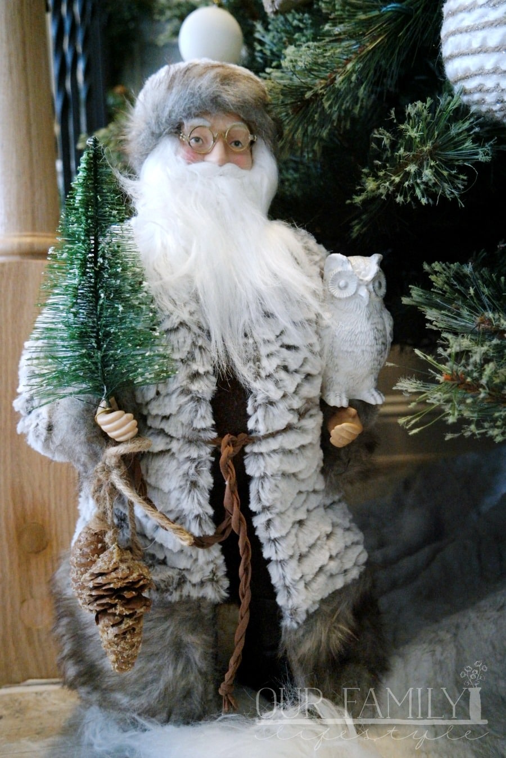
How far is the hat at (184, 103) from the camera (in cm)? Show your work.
Endpoints: (125, 128), (275, 128)
Actual size ≈ 10.8 cm
Size in the image = 275 − 125 = 150 px
Focal length ≈ 670 px
Depth = focal length × actual size ÷ size in the image = 670 × 10.8 ÷ 150 = 48.2 cm
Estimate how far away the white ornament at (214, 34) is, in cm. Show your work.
Endpoints: (178, 36), (243, 36)
Actual size ≈ 6.0 cm
Size in the image = 243 − 178 = 65 px
Depth = focal length × actual size ÷ size in the image = 670 × 6.0 ÷ 65 = 61.8 cm
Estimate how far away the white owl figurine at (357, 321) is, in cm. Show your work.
Endpoints: (349, 256), (346, 407)
Actual size ≈ 10.9 cm
Size in the image = √((349 − 346)² + (407 − 256)²) = 151 px
Depth = focal length × actual size ÷ size in the image = 670 × 10.9 ÷ 151 = 48.4 cm
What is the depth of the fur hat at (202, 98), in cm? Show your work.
Endpoints: (125, 127), (275, 127)
Actual size ≈ 10.8 cm
Size in the image = 275 − 125 = 150 px
Depth = focal length × actual size ÷ size in the image = 670 × 10.8 ÷ 150 = 48.2 cm
